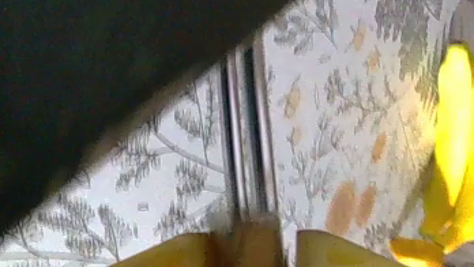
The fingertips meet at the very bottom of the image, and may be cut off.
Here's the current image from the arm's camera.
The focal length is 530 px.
Input: Distance from the jaw tips to the banana seen at (455,71) along the approach axis in inches? Number only.
Output: 11.5
Input: Operator check: the banana seen at (455,71) left or right of TCP?
Output: right
